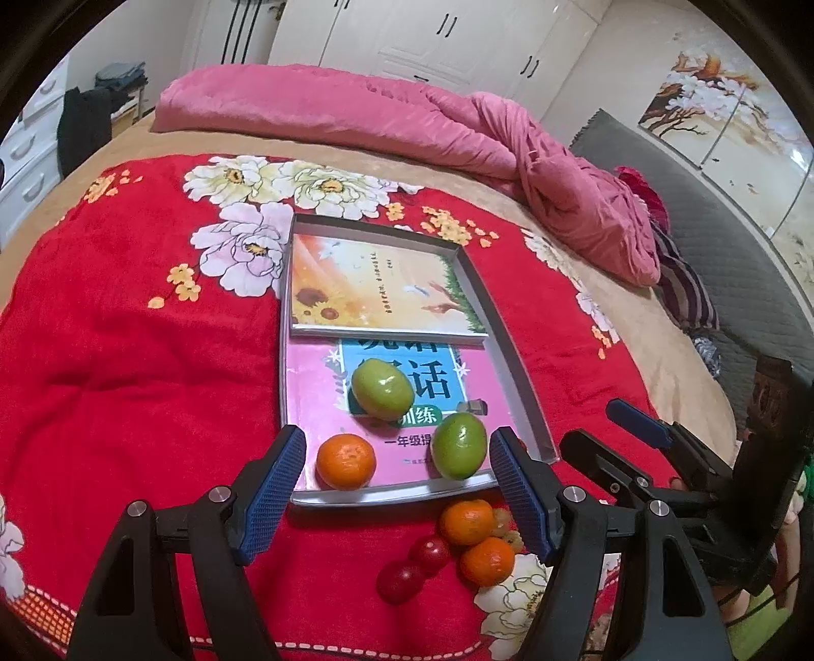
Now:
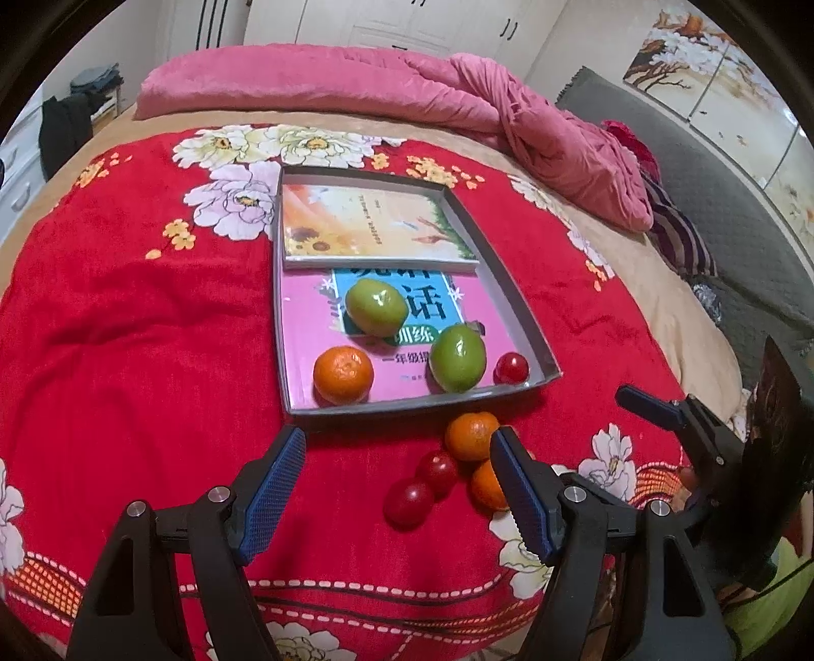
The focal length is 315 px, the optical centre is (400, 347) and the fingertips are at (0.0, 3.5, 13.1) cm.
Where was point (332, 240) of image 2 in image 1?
[341, 306]
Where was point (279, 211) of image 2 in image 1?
[288, 265]
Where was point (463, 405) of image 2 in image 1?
[460, 495]
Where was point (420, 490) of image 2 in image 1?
[412, 571]
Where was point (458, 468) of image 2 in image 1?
[450, 550]
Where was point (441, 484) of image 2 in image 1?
[433, 566]
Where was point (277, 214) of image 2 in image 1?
[286, 268]
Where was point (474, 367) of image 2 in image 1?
[474, 459]
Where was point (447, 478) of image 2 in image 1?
[439, 560]
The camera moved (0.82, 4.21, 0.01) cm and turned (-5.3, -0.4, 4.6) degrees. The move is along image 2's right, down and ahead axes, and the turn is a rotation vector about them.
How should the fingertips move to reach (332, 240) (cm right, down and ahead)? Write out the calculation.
Same point in image 1: (341, 306)
Lens distortion: too large to triangulate
Depth ≈ 28.3 cm
Right of the camera ≈ -6.5 cm
Down from the camera ≈ -10.3 cm
From the fingertips = (right, down, depth) − fingertips = (-6.5, -10.3, 28.3) − (0.0, 3.5, 13.1) = (-6.5, -13.8, 15.2) cm
If I closed now, would that point be between the fingertips? no
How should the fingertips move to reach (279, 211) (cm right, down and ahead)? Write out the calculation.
Same point in image 1: (288, 265)
Lens distortion: too large to triangulate
Depth ≈ 25.9 cm
Right of the camera ≈ -11.4 cm
Down from the camera ≈ -12.8 cm
From the fingertips = (right, down, depth) − fingertips = (-11.4, -12.8, 25.9) − (0.0, 3.5, 13.1) = (-11.4, -16.3, 12.8) cm
If I closed now, would that point be between the fingertips? no
